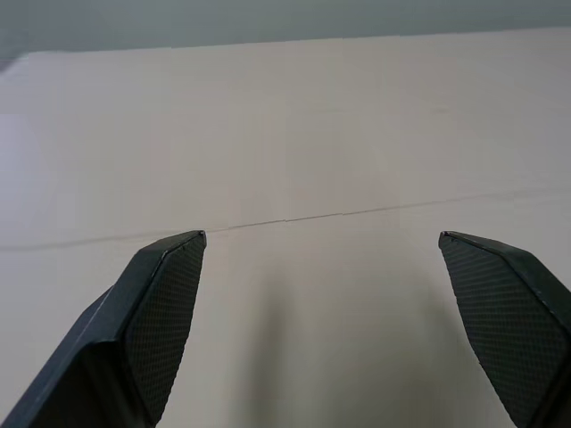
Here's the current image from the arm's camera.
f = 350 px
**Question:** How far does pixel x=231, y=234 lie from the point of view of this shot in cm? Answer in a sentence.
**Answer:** The estimated depth of pixel x=231, y=234 from the camera is 22.4 centimeters.

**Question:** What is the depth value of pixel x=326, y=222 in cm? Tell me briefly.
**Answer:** Pixel x=326, y=222 appears at a camera distance of 23.1 centimeters.

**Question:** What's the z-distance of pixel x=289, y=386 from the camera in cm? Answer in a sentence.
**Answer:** Seen from the camera, pixel x=289, y=386 lies at a depth of 15.5 centimeters.

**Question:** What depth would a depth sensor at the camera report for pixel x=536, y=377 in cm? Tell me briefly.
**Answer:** The distance from the camera to pixel x=536, y=377 is 6.2 centimeters.

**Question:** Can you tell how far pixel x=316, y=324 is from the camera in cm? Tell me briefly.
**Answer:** The depth at pixel x=316, y=324 is 17.4 centimeters.

